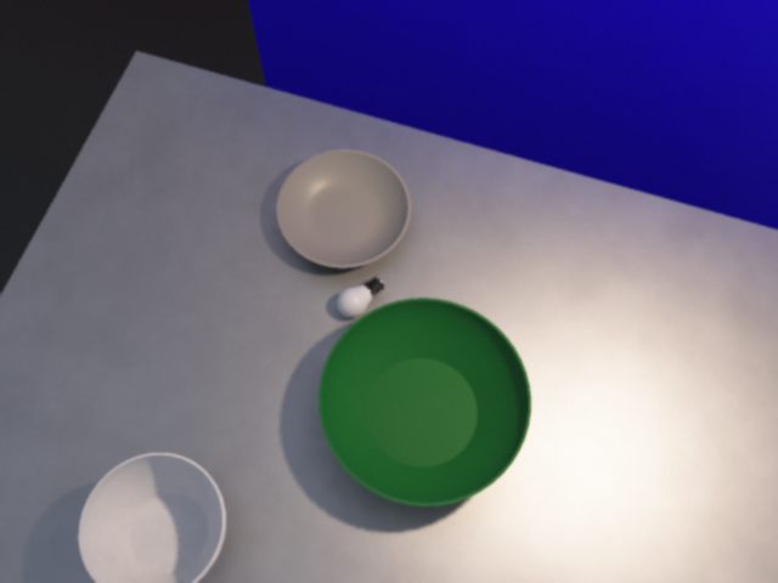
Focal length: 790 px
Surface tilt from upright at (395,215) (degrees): 48
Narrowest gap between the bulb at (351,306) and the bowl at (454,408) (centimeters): 3.1
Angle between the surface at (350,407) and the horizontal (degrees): 43
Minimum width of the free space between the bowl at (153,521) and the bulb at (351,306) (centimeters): 20.3
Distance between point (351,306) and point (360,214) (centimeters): 11.7
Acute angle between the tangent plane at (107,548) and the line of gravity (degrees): 26
